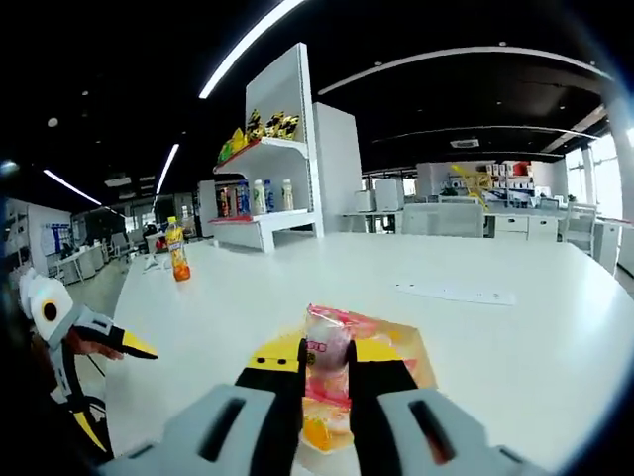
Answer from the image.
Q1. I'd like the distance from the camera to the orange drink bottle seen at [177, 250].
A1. Approx. 56.6 centimetres.

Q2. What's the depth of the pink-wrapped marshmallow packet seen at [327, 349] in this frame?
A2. Approx. 10.0 centimetres.

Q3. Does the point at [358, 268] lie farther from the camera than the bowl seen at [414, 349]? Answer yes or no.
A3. Yes.

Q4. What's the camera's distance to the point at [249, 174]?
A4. Approx. 139.7 centimetres.

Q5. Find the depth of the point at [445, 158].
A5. Approx. 549.1 centimetres.

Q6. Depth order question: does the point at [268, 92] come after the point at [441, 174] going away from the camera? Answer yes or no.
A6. No.

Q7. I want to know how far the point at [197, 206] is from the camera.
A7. Approx. 578.3 centimetres.

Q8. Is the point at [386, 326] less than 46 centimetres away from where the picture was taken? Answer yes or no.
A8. Yes.

